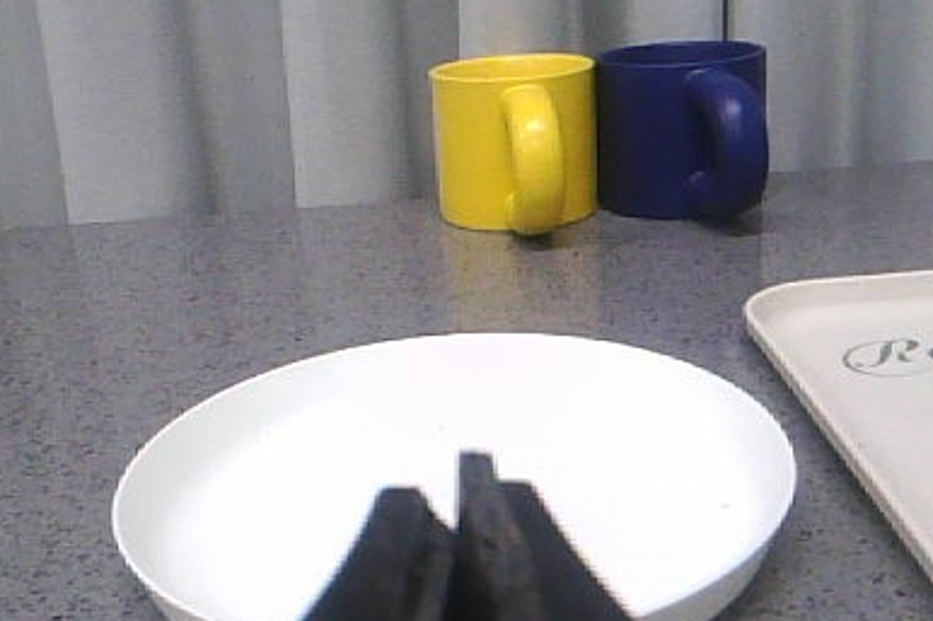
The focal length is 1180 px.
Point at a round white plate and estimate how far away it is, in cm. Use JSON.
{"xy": [665, 472], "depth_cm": 34.9}
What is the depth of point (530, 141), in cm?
56.4
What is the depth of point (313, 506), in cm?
35.0
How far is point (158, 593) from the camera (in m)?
0.273
